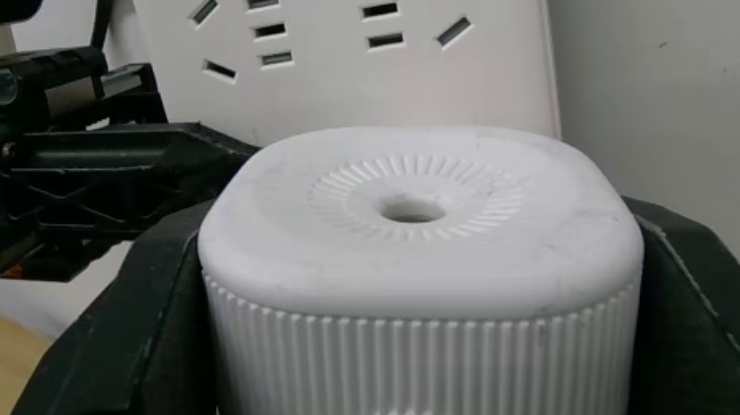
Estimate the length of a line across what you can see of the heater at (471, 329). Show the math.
Real span ≈ 4.9 cm
Edge pixels: (212, 329), (635, 329)
Span in the image = 635 - 212 = 423 px
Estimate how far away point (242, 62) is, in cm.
13.2
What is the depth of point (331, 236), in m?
0.074
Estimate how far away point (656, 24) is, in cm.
15.1
